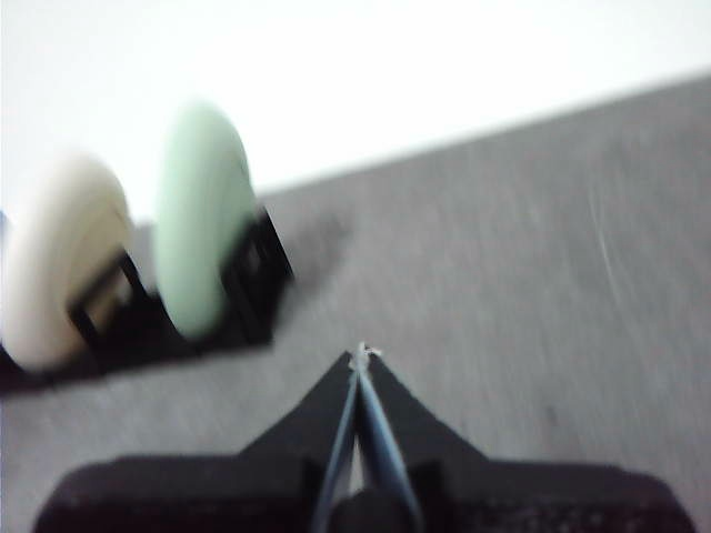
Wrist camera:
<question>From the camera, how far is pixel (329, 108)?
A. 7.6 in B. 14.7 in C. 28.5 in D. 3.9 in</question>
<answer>C</answer>
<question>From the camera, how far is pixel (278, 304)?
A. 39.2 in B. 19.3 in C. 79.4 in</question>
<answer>B</answer>
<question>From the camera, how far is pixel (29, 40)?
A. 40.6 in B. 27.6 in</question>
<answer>B</answer>
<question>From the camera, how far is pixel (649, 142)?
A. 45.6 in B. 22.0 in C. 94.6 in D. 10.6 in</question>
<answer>B</answer>
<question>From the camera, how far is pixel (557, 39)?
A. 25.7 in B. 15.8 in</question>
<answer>A</answer>
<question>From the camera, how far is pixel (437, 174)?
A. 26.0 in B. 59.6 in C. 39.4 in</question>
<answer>A</answer>
